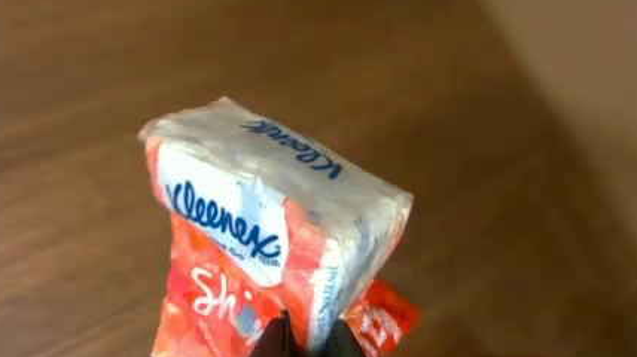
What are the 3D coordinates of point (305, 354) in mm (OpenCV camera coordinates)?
(-2, 31, 86)

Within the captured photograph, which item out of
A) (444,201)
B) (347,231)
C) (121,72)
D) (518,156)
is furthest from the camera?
(518,156)

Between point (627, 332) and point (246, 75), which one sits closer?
point (246, 75)

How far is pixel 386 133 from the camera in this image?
12.80 inches

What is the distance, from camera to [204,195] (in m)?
0.10

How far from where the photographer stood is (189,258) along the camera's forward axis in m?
0.12

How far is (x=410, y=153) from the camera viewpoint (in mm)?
327

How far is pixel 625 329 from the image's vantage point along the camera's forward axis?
343mm

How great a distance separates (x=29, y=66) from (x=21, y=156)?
0.172 feet

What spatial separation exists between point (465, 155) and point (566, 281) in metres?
0.11

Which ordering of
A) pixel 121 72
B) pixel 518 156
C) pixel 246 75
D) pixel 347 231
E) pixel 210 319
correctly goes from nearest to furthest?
pixel 347 231
pixel 210 319
pixel 121 72
pixel 246 75
pixel 518 156

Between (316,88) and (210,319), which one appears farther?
(316,88)

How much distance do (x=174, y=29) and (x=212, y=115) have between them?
0.674ft

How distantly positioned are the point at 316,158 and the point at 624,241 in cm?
35.1

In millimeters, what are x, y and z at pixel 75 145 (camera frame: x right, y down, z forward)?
(-132, -18, 259)

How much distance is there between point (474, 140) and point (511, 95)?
0.183 feet

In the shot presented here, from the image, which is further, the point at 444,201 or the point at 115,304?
the point at 444,201

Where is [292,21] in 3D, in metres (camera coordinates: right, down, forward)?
(-0.018, -0.106, 0.324)

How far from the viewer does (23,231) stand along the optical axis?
0.24 metres

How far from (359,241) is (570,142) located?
0.35 meters

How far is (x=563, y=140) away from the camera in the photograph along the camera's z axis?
0.37 meters

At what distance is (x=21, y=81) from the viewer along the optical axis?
0.26 metres

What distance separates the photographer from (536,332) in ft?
1.05
